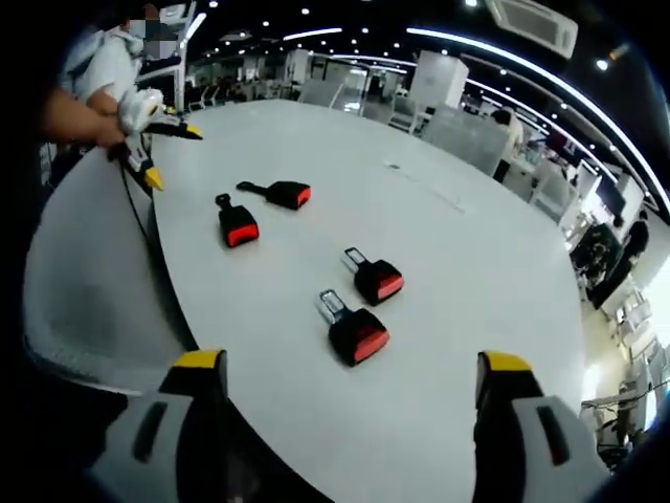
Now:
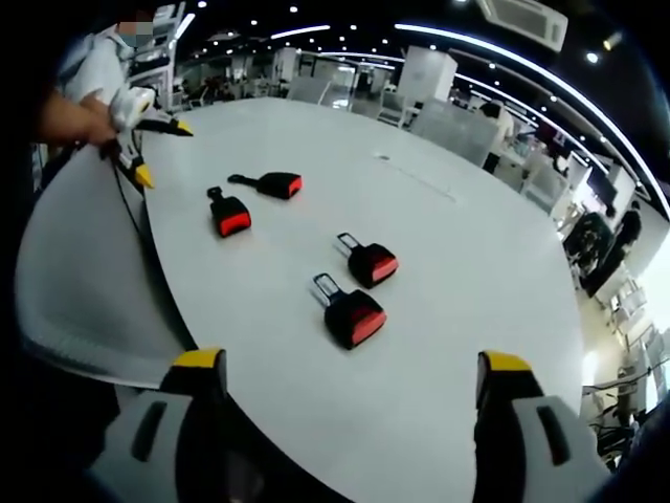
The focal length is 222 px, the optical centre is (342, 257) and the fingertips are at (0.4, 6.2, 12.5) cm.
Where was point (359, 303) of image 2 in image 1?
[363, 322]
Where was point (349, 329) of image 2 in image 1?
[352, 347]
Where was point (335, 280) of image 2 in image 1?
[341, 297]
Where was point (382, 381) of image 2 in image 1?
[383, 399]
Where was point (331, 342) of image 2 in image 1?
[334, 358]
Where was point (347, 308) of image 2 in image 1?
[351, 326]
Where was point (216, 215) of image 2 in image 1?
[224, 224]
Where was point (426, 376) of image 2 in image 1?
[426, 394]
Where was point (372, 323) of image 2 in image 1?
[375, 342]
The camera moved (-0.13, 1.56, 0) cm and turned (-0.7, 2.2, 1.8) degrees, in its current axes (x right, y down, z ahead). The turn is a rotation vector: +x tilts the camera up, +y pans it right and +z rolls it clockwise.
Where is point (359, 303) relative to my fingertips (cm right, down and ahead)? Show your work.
In image 1: (363, 322)
Lens distortion: too large to triangulate
Depth by eye ~ 21.8 cm
Right of the camera = (x - centre x) * depth / focal length = (359 - 342) * 21.8 / 222 = 1.7 cm
Down from the camera = (y - centre y) * depth / focal length = (303 - 257) * 21.8 / 222 = 4.5 cm
Offset = (right, down, depth) - fingertips = (1.7, 4.5, 21.8) - (0.4, 6.2, 12.5) = (1.3, -1.7, 9.3) cm
Between the fingers? no
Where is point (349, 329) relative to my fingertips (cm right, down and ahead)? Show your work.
In image 1: (352, 347)
Lens distortion: too large to triangulate
Depth by eye ~ 19.9 cm
Right of the camera ~ 0.6 cm
Down from the camera ~ 6.7 cm
Offset = (right, down, depth) - fingertips = (0.6, 6.7, 19.9) - (0.4, 6.2, 12.5) = (0.2, 0.5, 7.4) cm
Between the fingers? no
